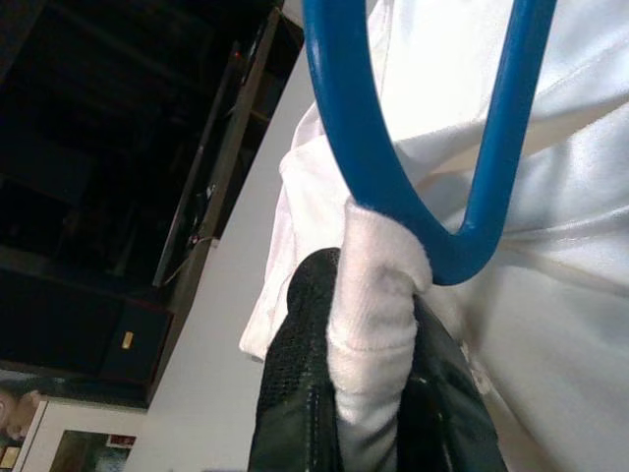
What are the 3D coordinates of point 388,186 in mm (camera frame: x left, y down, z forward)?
(-11, -7, 60)

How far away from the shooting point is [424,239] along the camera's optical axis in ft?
0.21

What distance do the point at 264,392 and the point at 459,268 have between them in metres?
0.04

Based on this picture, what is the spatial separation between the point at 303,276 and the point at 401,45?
0.938 feet

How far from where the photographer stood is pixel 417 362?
6.1 centimetres

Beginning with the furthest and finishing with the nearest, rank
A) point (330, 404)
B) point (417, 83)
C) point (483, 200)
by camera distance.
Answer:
point (417, 83), point (483, 200), point (330, 404)

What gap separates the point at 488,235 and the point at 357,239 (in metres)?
0.04

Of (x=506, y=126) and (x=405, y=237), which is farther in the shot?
(x=506, y=126)

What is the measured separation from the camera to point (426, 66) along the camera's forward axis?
26.9 cm

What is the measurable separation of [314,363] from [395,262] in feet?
0.06

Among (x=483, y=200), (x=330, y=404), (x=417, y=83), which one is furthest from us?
(x=417, y=83)

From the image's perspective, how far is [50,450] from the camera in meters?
0.99

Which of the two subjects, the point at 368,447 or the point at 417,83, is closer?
the point at 368,447

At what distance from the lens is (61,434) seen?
3.290 ft

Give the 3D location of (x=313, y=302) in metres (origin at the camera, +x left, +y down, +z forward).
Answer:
(0.001, 0.011, 0.067)

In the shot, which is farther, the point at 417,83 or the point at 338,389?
the point at 417,83

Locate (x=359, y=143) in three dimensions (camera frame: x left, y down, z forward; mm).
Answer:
(-6, -14, 59)

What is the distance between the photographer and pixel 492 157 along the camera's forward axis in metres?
0.09

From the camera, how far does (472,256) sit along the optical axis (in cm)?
7.5

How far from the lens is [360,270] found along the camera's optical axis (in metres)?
0.06

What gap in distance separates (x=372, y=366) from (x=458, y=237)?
3.1cm

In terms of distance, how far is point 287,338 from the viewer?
0.214 ft

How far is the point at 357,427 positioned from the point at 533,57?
8.7 centimetres
